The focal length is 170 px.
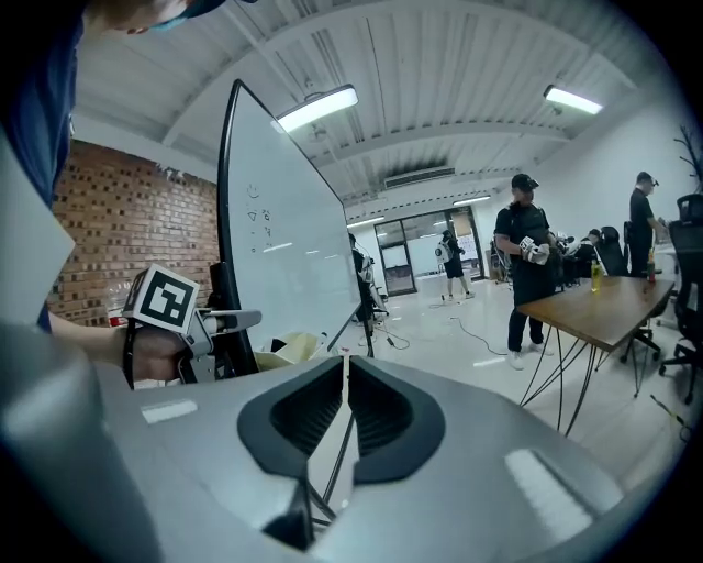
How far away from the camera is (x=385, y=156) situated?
2144mm

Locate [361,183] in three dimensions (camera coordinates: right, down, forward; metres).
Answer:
(0.170, -1.739, 2.790)

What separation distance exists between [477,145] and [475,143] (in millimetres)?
97

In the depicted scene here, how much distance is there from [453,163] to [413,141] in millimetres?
1343

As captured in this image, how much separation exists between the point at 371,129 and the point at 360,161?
24.31 inches

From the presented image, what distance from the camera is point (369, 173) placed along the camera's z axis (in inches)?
98.91

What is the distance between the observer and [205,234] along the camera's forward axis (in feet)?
3.927

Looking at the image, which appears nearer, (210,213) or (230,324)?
(230,324)

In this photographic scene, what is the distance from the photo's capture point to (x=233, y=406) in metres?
0.047

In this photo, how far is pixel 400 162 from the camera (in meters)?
2.307

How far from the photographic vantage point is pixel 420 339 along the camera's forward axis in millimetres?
1843

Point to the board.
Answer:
[280,231]

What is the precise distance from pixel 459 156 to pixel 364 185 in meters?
1.790

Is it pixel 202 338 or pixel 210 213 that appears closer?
pixel 202 338

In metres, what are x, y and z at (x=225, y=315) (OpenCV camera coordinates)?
(-0.162, 0.047, 0.178)

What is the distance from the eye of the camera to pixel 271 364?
0.224 m

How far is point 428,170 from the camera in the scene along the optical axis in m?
2.324
